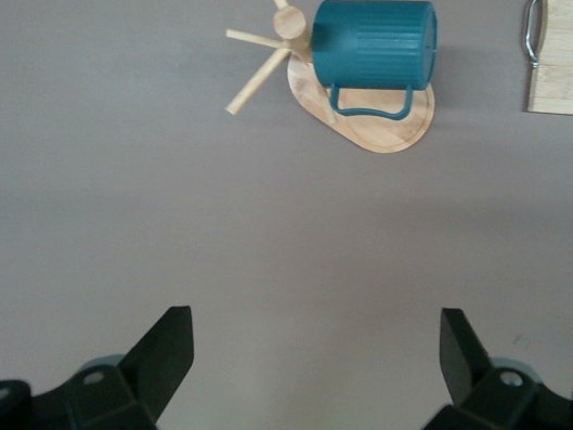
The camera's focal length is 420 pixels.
Say whether the arm needs to shift left or right to align with the teal cup.
Right
Per the end effector's camera, does it need to go up or down to point at the teal cup?
Up
How far ahead of the fingertips is the teal cup, measured along the gripper's pointing direction?
8.1 inches
